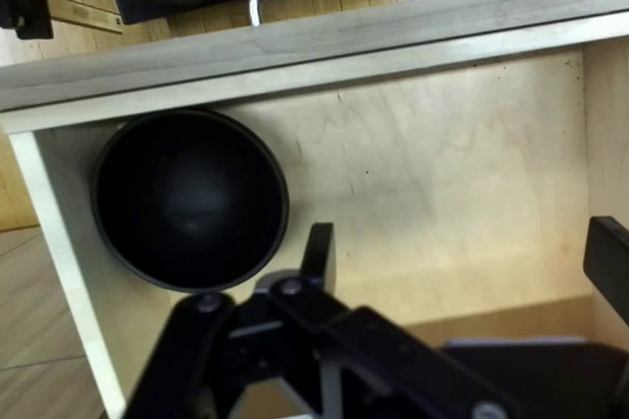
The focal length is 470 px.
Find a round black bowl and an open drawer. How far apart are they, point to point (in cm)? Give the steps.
Round black bowl: pixel (192, 197), depth ≈ 34.2 cm
Open drawer: pixel (458, 184), depth ≈ 36.1 cm
Offset in the image plane ≈ 19.8 cm
Depth offset = 36.1 − 34.2 = 1.9 cm
Straight-line distance = √(offset in the image plane² + depth offset²) = √(19.8² + 1.9²) = 19.9 cm
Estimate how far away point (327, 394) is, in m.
0.10
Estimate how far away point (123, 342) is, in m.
0.30
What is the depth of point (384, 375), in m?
0.08
